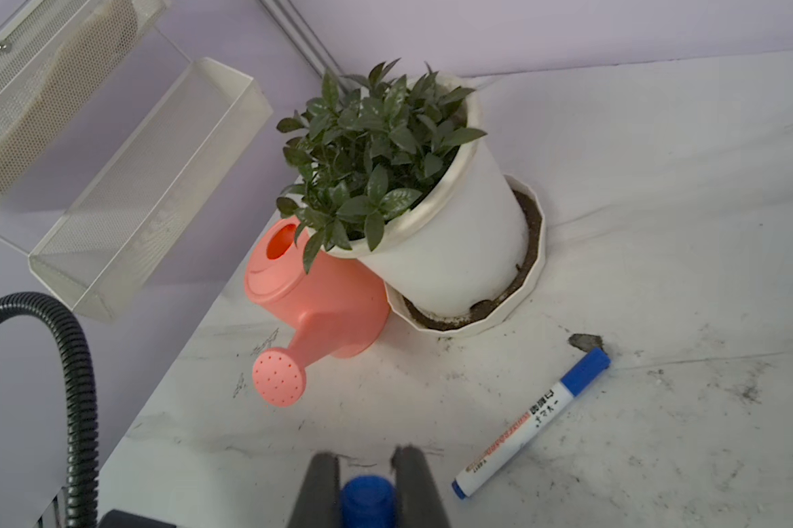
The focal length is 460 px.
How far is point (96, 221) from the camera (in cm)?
59.6
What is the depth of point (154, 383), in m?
0.706
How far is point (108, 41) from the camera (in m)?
0.487
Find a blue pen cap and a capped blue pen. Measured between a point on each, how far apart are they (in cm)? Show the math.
Blue pen cap: at (366, 524), depth ≈ 7.8 cm
Capped blue pen: at (529, 424), depth ≈ 31.2 cm
Difference in the image plane ≈ 14.1 cm
Depth difference = 31.2 − 7.8 = 23.4 cm
Distance = √(difference in the image plane² + depth difference²) = √(14.1² + 23.4²) = 27.3 cm
